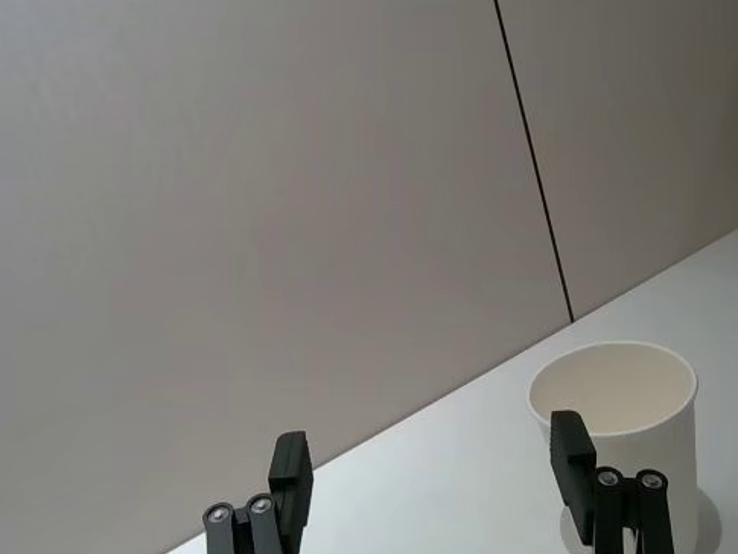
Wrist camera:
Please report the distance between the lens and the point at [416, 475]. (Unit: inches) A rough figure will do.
~19 inches
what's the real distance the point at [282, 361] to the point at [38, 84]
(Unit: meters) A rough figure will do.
~0.26 meters
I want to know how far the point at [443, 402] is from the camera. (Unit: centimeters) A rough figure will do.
~56 centimeters
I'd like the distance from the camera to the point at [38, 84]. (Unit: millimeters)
~392 millimeters
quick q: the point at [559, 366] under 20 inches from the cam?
Yes
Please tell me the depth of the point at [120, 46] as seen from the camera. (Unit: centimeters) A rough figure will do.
~41 centimeters
